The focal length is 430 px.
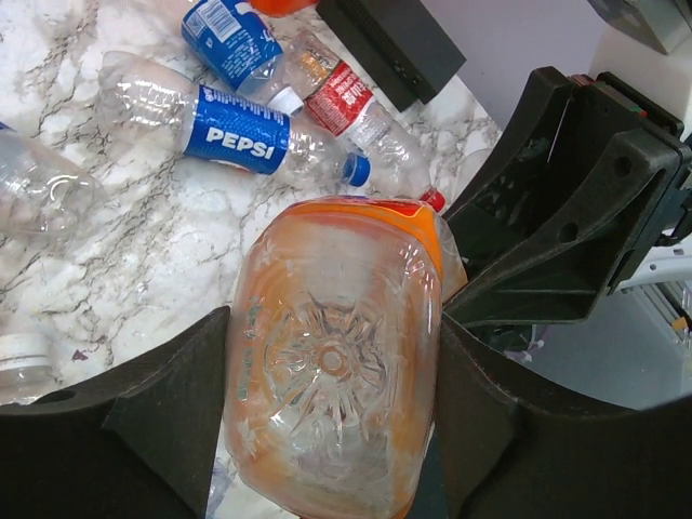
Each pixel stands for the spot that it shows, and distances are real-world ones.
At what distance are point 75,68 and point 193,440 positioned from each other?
37.9 centimetres

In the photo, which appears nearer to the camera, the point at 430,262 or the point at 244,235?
the point at 430,262

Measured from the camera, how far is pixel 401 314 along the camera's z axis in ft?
0.427

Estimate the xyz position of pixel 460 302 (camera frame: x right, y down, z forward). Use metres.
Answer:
(0.054, 0.018, 0.209)

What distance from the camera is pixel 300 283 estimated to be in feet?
0.445

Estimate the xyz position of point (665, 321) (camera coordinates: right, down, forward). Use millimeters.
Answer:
(588, 106, 779)

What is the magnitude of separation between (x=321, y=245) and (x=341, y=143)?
1.017 ft

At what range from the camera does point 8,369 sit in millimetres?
240

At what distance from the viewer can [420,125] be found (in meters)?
0.546

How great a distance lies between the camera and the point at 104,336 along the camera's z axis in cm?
29.8

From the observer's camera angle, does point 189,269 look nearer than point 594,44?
Yes

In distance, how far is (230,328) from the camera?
13.7cm

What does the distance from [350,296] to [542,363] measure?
499mm

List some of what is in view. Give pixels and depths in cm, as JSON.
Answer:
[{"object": "Pepsi bottle", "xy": [238, 130], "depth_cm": 33.4}]

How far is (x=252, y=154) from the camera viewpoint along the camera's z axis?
1.146 feet

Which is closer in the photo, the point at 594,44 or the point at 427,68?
the point at 427,68

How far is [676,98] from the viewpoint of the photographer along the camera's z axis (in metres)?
0.162

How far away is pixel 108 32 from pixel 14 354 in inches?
10.78
